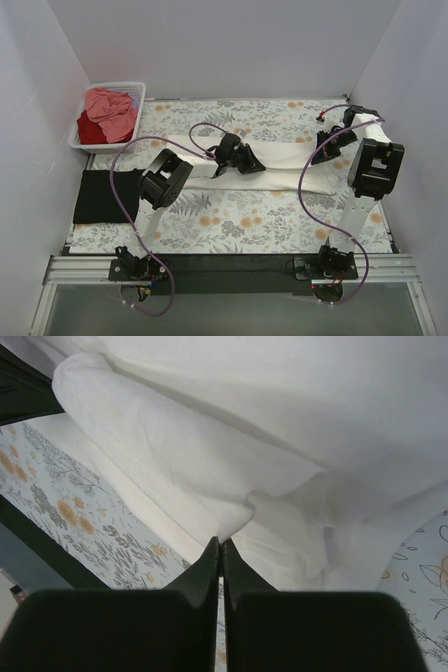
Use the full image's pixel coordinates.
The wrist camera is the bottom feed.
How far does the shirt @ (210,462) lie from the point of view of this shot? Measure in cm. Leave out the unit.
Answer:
15.9
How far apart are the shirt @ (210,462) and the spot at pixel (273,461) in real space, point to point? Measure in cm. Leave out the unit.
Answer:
3.8
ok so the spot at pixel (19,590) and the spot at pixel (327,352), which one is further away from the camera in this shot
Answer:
spot at pixel (19,590)
